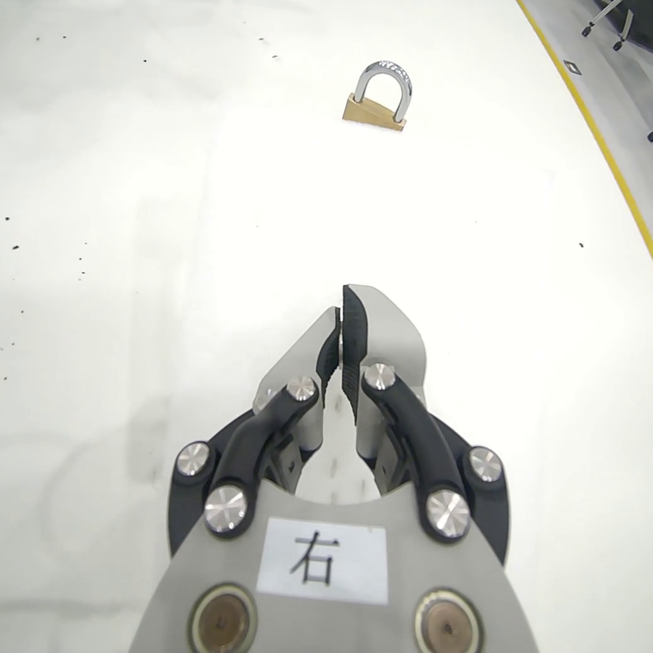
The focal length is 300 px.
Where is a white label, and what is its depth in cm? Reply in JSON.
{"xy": [310, 559], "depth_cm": 5.1}
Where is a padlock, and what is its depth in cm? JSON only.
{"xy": [360, 109], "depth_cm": 21.2}
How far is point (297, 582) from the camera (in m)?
0.049
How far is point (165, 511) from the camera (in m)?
0.139
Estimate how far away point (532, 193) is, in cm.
25.9
